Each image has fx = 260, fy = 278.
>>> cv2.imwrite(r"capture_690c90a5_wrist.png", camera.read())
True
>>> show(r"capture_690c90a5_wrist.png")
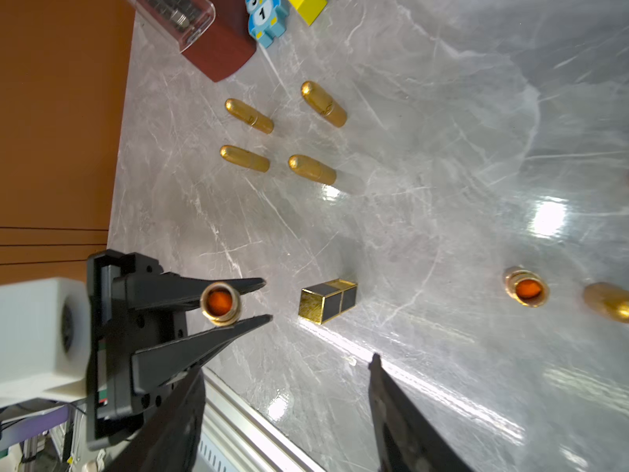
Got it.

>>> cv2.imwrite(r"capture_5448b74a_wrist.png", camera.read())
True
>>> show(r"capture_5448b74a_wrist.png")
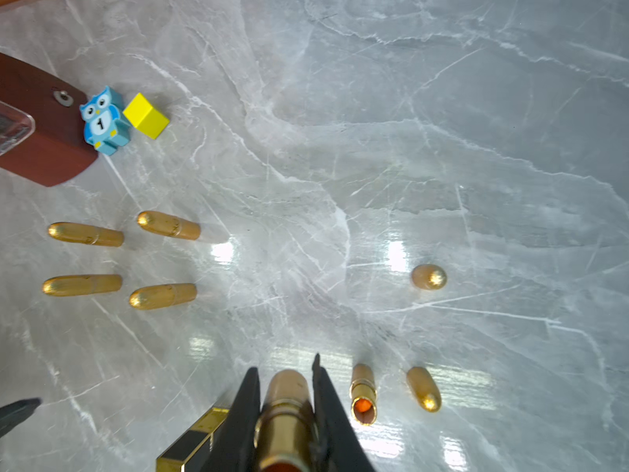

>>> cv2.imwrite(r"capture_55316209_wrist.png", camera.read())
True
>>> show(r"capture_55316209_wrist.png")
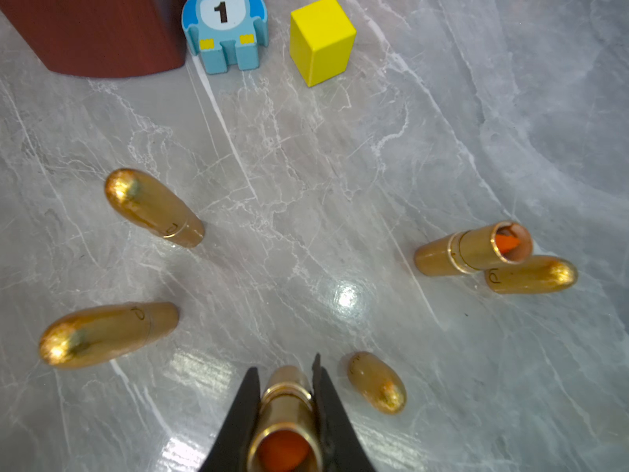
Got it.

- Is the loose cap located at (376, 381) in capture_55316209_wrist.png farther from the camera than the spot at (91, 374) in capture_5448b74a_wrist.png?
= No
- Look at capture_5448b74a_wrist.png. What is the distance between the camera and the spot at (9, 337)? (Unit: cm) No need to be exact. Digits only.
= 30
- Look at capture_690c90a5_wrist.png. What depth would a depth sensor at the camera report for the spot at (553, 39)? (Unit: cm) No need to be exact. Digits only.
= 21
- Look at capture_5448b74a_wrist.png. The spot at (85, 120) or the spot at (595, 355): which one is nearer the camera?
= spot at (595, 355)
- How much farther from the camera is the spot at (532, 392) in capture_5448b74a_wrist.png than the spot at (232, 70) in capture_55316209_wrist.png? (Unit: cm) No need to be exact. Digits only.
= 4
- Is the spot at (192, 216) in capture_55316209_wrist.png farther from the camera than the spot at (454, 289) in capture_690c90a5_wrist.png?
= No
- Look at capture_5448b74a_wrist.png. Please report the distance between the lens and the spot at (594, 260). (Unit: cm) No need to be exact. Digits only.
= 22
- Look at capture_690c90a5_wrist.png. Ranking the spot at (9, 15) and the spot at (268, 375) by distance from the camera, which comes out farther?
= spot at (9, 15)
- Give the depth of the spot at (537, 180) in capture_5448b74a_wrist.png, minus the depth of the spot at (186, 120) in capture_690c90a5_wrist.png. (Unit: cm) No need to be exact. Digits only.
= -21
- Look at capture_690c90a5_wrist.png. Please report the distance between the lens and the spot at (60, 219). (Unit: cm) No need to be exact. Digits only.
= 54
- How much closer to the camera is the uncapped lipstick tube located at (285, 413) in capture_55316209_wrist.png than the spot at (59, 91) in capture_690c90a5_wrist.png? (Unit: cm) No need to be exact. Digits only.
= 43
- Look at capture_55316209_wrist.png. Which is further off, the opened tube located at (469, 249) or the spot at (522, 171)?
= spot at (522, 171)
